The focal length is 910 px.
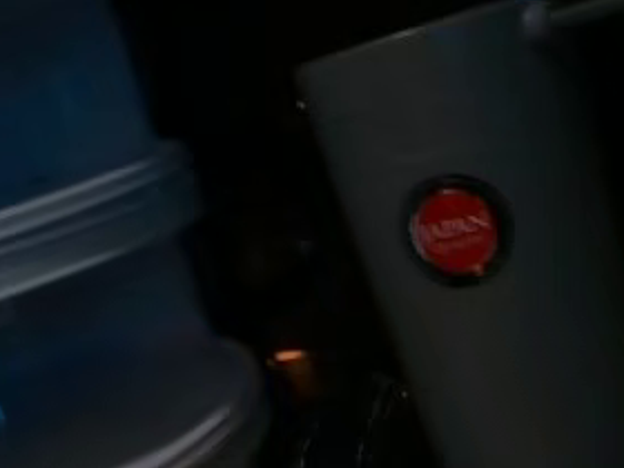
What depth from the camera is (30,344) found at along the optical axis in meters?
0.46

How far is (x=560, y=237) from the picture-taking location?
367 millimetres

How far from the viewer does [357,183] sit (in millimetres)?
386

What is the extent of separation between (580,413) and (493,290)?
0.07 meters

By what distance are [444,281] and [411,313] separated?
2.6cm

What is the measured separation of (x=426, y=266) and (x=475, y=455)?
92 millimetres

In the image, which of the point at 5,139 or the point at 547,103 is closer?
the point at 547,103

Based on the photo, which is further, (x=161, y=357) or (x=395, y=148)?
(x=161, y=357)

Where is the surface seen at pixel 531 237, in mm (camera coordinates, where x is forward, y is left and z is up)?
(364, -89, -1)

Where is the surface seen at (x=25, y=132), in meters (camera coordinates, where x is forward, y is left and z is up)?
(0.449, 0.129, 0.046)

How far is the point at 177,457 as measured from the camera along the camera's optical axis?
1.126 feet

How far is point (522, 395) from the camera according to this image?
0.38 metres

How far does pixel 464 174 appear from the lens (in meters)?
0.36

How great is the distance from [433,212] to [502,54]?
0.222 feet

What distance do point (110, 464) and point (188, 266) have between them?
0.14m

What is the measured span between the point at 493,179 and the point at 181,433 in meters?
0.16

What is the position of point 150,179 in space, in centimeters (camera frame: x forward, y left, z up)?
(35.6, 5.9, 2.0)

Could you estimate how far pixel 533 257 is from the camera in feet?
1.20

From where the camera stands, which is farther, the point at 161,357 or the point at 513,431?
the point at 161,357

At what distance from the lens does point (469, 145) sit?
0.36 meters

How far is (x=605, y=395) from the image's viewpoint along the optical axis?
386 mm
